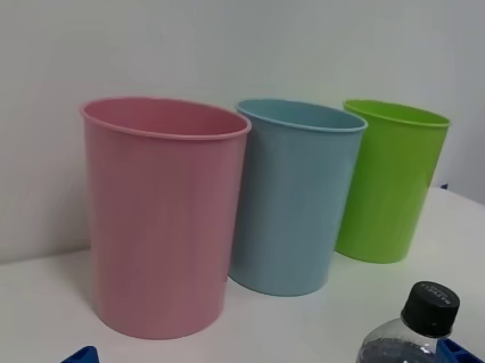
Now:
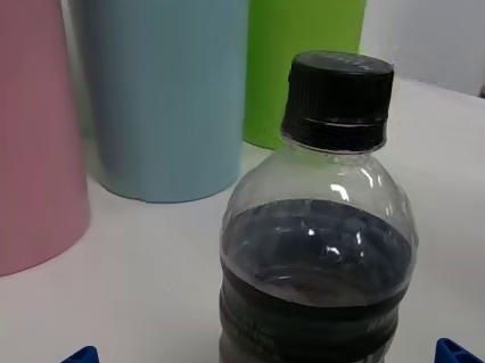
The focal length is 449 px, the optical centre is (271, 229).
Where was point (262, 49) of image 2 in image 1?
[356, 186]
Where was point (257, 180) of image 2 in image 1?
[384, 336]
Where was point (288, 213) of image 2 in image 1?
[400, 358]
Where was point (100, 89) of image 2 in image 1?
[246, 214]
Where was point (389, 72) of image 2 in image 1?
[457, 304]
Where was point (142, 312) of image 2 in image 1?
out of view
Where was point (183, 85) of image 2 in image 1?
[305, 221]
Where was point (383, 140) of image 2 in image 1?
[450, 330]
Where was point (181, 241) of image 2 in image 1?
[288, 330]
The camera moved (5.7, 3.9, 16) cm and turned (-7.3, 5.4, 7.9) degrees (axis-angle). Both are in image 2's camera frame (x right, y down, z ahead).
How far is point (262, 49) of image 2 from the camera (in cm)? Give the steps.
Same point in image 1: (356, 186)
Lens distortion: small
With the camera's turn undone = (356, 186) rotated by (7.3, -5.4, -7.9) degrees = (304, 120)
Disparity in y = 120 − 49 = 71 px
Pixels from centre = 120 − 229 = -109 px
Depth = (focal length × move down − pixels from centre × move ahead) ÷ disparity = (449 × 3.9 − (-109) × 16) ÷ 71 = (1751.1 − (-1744)) ÷ 71 = 3495.1 ÷ 71 = 49.2 cm
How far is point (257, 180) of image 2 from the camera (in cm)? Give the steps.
Same point in image 1: (384, 336)
Lens distortion: small
With the camera's turn undone = (384, 336) rotated by (7.3, -5.4, -7.9) degrees = (347, 263)
Disparity in x = 347 − 257 = 90 px
Pixels from centre = 347 − 271 = 76 px
Depth = (focal length × move right − pixels from centre × move ahead) ÷ disparity = (449 × 5.7 − 76 × 16) ÷ 90 = (2559.3 − 1216) ÷ 90 = 1343.3 ÷ 90 = 14.9 cm
